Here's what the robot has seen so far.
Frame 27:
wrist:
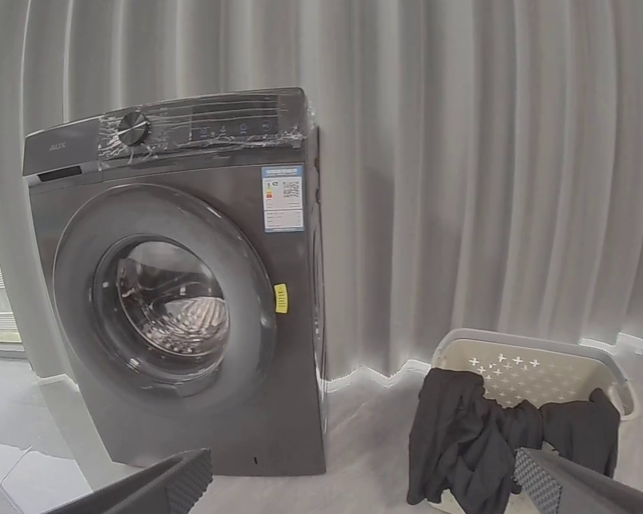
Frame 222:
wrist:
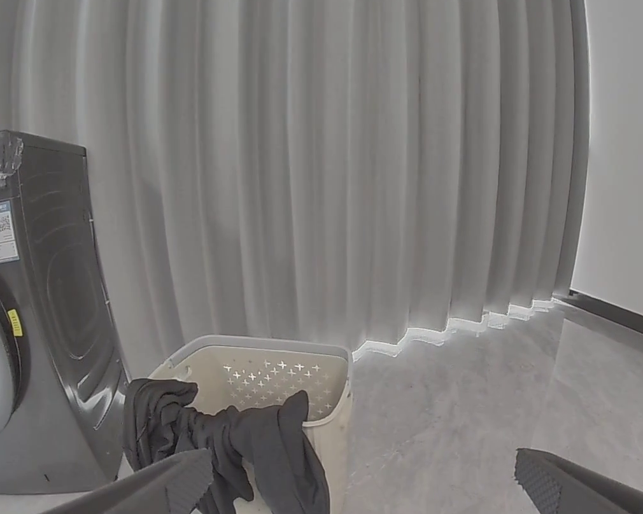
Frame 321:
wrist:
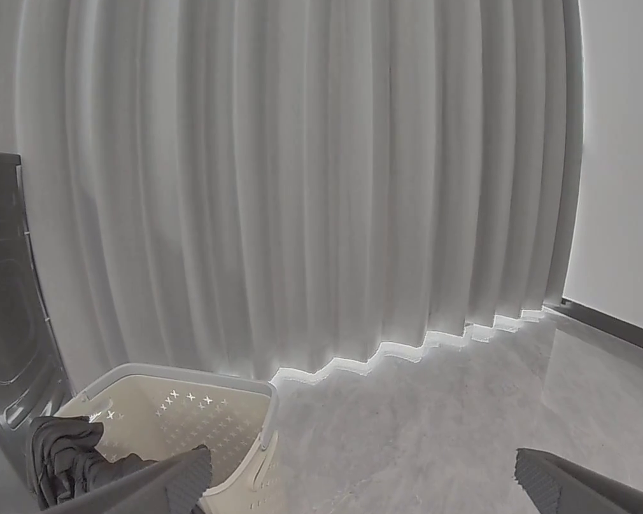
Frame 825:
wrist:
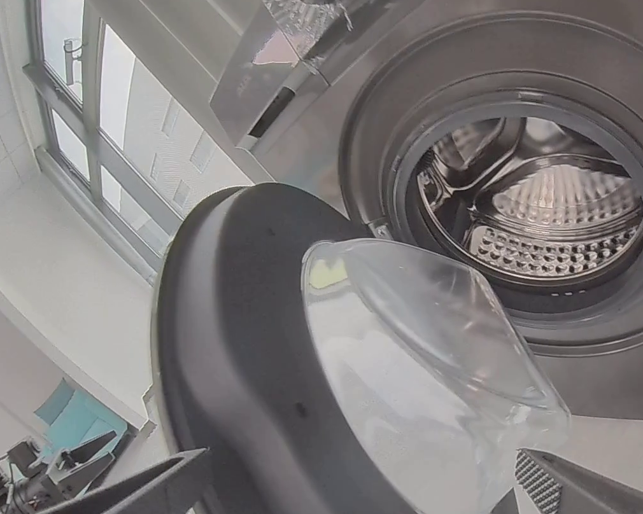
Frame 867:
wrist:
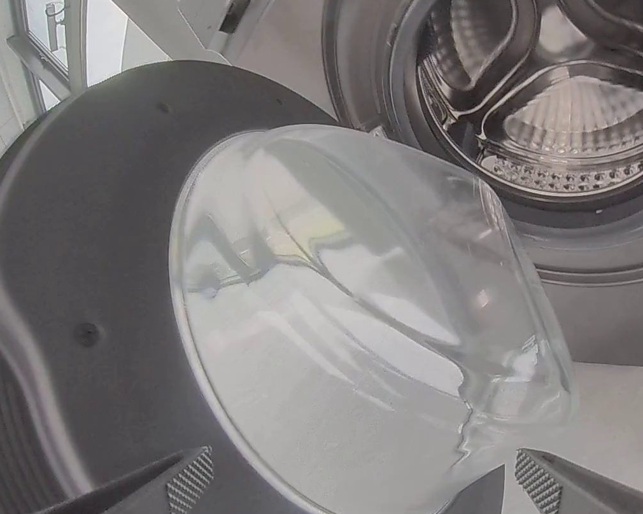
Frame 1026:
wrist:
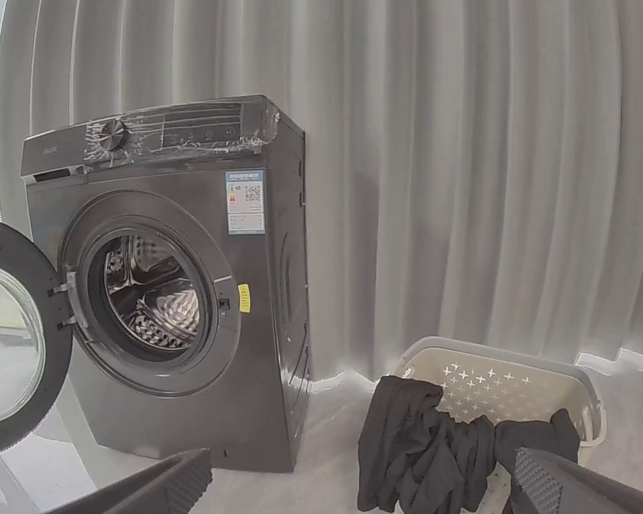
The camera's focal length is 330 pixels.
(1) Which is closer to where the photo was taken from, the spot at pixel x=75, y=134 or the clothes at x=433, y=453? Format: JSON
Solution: {"estimate": "clothes at x=433, y=453"}
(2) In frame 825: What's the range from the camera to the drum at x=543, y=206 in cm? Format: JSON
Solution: {"estimate_cm": 55.4}
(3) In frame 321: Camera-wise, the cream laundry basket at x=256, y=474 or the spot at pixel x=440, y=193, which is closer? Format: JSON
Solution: {"estimate": "cream laundry basket at x=256, y=474"}
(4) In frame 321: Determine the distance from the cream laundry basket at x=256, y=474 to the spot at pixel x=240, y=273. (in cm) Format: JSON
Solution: {"estimate_cm": 67.4}
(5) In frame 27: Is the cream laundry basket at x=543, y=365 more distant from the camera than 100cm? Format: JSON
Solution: {"estimate": false}
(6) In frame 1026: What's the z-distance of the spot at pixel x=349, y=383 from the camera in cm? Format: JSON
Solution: {"estimate_cm": 113.2}
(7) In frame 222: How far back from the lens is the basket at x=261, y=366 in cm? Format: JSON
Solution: {"estimate_cm": 73.3}
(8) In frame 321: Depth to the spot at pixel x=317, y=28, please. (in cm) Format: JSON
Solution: {"estimate_cm": 90.5}
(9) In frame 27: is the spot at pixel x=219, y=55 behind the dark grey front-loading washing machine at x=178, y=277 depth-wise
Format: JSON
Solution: {"estimate": true}
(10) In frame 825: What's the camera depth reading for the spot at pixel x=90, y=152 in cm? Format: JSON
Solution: {"estimate_cm": 255.7}
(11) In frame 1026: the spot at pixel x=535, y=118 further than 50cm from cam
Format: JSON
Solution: {"estimate": true}
